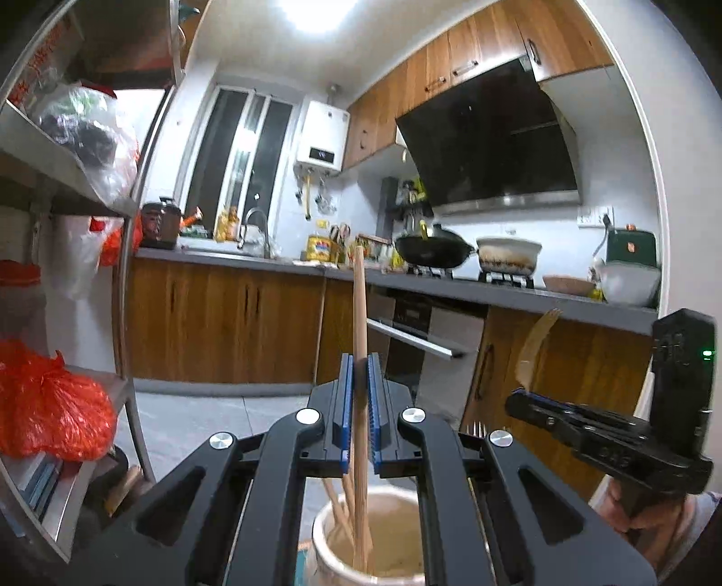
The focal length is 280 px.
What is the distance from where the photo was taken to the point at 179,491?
0.05 meters

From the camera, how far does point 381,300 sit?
3.451ft

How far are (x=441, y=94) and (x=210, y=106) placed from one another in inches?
69.41

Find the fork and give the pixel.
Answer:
(537, 343)

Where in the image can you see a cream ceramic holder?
(325, 541)

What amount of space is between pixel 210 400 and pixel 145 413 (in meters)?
0.40

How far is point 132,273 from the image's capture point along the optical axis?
1043 mm

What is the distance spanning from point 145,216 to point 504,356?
5.444ft

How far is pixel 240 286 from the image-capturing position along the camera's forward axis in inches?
52.51

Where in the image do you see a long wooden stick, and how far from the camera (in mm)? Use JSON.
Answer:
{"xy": [360, 307], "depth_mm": 147}

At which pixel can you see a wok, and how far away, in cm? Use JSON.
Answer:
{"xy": [433, 248], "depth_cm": 109.4}

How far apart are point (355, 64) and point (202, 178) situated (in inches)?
56.05

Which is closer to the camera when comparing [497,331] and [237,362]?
[497,331]

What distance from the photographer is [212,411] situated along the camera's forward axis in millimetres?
1190

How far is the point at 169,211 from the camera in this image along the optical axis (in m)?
1.21

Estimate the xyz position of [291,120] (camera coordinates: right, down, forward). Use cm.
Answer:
(-54.4, -146.1, 193.1)

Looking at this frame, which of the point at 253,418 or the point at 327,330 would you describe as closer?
the point at 253,418

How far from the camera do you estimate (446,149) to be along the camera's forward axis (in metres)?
1.18

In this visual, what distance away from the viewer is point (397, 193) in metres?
1.80

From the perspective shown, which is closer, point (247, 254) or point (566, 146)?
point (566, 146)

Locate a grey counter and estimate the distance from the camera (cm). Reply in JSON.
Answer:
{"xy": [451, 289], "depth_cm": 70.9}

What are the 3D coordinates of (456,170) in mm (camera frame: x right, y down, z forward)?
(493, -625, 1215)
